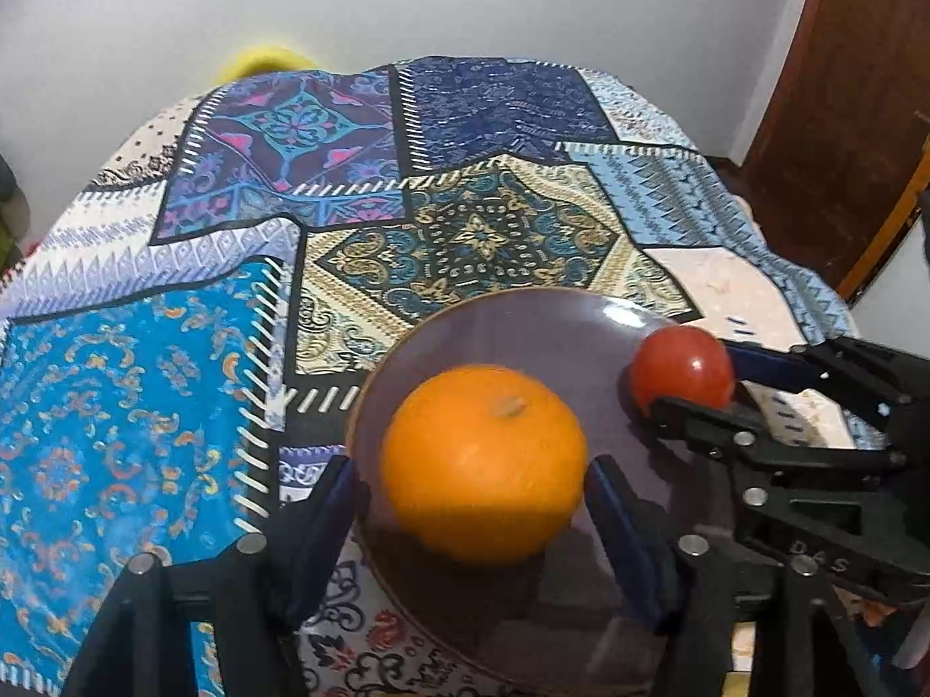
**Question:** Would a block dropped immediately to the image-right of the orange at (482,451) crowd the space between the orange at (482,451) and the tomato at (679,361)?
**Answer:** yes

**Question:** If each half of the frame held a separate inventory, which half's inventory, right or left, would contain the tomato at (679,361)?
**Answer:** right

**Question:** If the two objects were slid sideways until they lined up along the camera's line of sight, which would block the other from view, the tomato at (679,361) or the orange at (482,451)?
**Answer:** the orange

